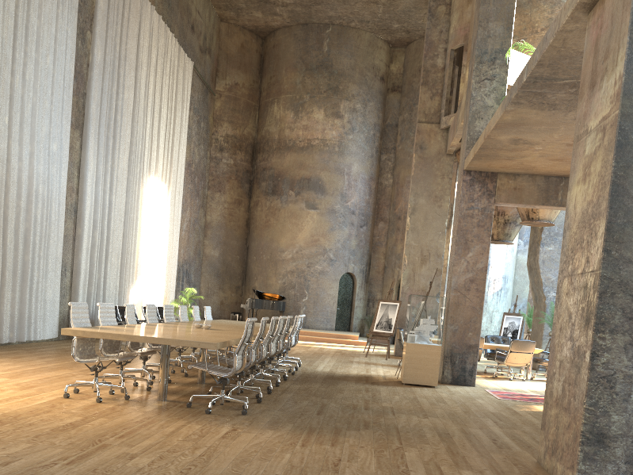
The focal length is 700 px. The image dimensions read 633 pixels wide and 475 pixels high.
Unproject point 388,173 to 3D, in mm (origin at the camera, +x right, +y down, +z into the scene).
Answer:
(2849, -2482, 28548)

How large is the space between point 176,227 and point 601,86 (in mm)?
18242

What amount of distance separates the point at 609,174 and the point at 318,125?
72.7 ft

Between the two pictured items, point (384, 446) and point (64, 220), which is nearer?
point (384, 446)

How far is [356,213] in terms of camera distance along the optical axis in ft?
89.3

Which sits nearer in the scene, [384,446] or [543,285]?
[384,446]

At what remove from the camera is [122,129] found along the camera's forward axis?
57.6ft

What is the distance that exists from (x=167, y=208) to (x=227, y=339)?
48.3 feet

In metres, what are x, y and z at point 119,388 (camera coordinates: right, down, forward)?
(-2.39, 1.81, 8.19)

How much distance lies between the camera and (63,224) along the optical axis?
14468 mm

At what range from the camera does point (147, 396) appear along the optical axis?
7.82 metres

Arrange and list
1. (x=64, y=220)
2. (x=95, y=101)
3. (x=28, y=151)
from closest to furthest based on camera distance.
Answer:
(x=28, y=151) < (x=64, y=220) < (x=95, y=101)

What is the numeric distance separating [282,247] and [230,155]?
417 centimetres

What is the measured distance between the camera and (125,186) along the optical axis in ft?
58.6

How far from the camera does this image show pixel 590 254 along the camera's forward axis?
5337mm

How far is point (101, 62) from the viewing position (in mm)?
16119

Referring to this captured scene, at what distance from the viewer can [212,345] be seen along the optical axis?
672 cm

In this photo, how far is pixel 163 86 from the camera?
20552mm

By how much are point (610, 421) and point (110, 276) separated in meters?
14.1

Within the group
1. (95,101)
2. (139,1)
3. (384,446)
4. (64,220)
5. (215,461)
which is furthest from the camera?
(139,1)

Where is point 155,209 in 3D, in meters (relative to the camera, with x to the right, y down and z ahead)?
(-4.60, -0.78, 20.20)

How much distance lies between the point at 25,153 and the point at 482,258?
8444 mm
